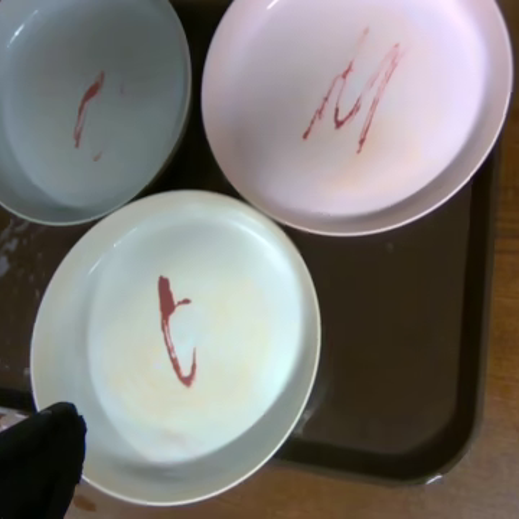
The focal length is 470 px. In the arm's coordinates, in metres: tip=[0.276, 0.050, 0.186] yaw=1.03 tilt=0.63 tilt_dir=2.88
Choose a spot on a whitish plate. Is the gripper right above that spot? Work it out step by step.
Whitish plate: pixel (176, 346)
Spot straight below the gripper: (369, 372)
Error right in the image ≈ -0.123 m
Error up in the image ≈ 0.014 m
Image right, in the arm's axes = (cos(yaw), sin(yaw)) = (cos(1.03), sin(1.03)) = (0.515, 0.857)
Image up, in the arm's axes = (-sin(yaw), cos(yaw)) = (-0.857, 0.515)
Move = error right × image right + error up × image up = -0.123 × (0.515, 0.857) + 0.014 × (-0.857, 0.515) = (-0.075, -0.098) m
Target = tip + move = (0.276, 0.050) + (-0.075, -0.098) = (0.201, -0.048) m
Distance to move = √((-0.075)² + (-0.098)²) = 0.123 m
Lined up (within 0.02 m)? 0.123 ≥ 0.02, so no
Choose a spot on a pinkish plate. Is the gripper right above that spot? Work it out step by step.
Pinkish plate: pixel (355, 108)
Spot straight below the gripper: (369, 372)
Error right in the image ≈ -0.006 m
Error up in the image ≈ 0.165 m
Image right, in the arm's axes = (cos(yaw), sin(yaw)) = (cos(1.03), sin(1.03)) = (0.515, 0.857)
Image up, in the arm's axes = (-sin(yaw), cos(yaw)) = (-0.857, 0.515)
Move = error right × image right + error up × image up = -0.006 × (0.515, 0.857) + 0.165 × (-0.857, 0.515) = (-0.144, 0.080) m
Target = tip + move = (0.276, 0.050) + (-0.144, 0.080) = (0.132, 0.130) m
Distance to move = √((-0.144)² + 0.080²) = 0.165 m
Lined up (within 0.02 m)? 0.165 ≥ 0.02, so no
